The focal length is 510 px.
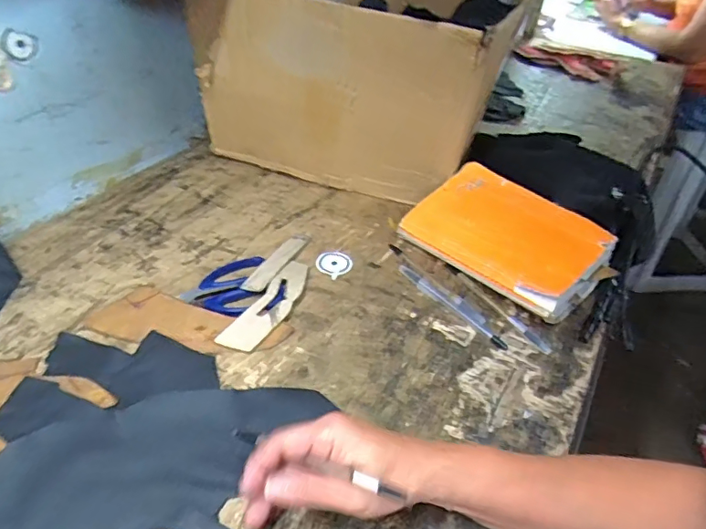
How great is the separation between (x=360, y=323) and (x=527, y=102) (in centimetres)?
66.3

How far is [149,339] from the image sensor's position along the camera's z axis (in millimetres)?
478

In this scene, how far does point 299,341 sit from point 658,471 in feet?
0.994

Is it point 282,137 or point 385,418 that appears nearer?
point 385,418

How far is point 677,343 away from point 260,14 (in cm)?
155.2

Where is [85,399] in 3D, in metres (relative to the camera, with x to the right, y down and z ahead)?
(-0.221, 0.111, 0.421)

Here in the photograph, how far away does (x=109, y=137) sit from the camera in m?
0.668

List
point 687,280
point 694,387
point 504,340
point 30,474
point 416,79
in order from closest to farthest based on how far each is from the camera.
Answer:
1. point 30,474
2. point 504,340
3. point 416,79
4. point 694,387
5. point 687,280

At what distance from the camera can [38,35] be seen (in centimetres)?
54.5

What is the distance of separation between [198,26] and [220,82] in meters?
0.066

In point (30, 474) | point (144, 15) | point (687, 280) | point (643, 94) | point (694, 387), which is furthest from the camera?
point (687, 280)

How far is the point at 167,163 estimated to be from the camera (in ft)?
2.411

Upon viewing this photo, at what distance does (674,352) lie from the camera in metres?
1.524

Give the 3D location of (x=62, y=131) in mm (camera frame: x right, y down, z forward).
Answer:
(-348, -159, 610)

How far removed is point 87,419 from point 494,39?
1.681 ft

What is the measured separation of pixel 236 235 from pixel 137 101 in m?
0.246

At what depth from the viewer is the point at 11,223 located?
1.951 feet

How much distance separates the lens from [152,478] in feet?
1.210

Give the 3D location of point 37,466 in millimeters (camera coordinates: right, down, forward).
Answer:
(-230, 148, 372)

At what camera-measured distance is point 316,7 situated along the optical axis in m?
0.544

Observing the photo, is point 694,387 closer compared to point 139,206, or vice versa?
point 139,206

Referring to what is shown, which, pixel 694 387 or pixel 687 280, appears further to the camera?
pixel 687 280

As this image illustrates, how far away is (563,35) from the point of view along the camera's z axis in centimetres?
136.5
